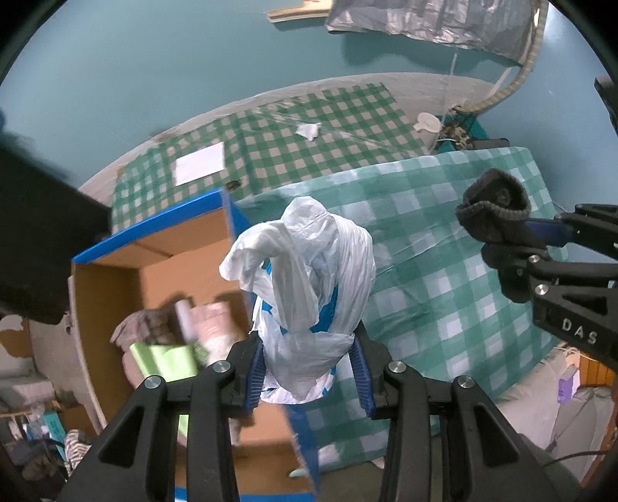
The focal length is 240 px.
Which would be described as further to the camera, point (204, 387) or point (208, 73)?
point (208, 73)

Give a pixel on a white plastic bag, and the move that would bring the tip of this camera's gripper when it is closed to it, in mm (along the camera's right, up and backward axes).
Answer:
(305, 278), offset (0, 28, 47)

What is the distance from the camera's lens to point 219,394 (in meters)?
0.06

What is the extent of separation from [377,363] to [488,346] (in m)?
0.30

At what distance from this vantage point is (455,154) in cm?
30.0

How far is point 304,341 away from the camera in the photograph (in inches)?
3.56

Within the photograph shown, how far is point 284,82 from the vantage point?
25.42 inches

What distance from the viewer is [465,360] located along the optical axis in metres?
0.25

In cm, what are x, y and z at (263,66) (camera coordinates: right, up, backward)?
(-14.0, 61.2, -55.2)

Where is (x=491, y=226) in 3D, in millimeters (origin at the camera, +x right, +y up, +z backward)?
(111, 20, -110)

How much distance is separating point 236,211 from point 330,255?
0.14m

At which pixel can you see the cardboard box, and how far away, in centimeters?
(155, 251), 25.0 centimeters

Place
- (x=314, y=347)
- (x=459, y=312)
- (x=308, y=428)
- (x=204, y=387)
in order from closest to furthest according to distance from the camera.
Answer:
(x=204, y=387), (x=314, y=347), (x=308, y=428), (x=459, y=312)

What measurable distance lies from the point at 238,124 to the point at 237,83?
14.9 cm

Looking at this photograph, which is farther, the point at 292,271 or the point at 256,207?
the point at 256,207

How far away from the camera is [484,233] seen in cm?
11.7

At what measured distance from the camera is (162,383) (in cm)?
6.3

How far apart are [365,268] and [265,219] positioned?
21.7 cm

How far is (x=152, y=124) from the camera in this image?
0.61 metres
